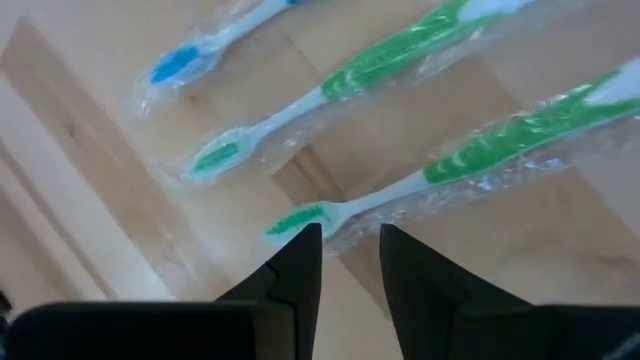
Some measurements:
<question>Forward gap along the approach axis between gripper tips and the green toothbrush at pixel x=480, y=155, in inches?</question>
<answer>0.4 in</answer>
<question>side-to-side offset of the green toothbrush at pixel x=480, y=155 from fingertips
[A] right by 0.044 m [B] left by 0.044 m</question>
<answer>[A] right by 0.044 m</answer>
